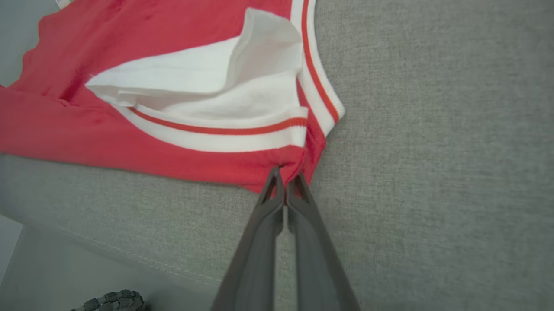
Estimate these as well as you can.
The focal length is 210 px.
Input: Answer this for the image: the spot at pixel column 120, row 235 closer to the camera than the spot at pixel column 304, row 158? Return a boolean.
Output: False
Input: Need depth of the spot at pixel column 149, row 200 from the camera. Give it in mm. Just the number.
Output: 152
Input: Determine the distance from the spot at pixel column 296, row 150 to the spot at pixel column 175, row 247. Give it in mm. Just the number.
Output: 110
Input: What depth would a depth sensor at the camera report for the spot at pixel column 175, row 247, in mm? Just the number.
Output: 144
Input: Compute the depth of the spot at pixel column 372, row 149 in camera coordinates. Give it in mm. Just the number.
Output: 105
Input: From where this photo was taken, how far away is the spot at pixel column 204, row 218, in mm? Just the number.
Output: 135
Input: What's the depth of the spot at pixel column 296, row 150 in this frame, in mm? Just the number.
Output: 104
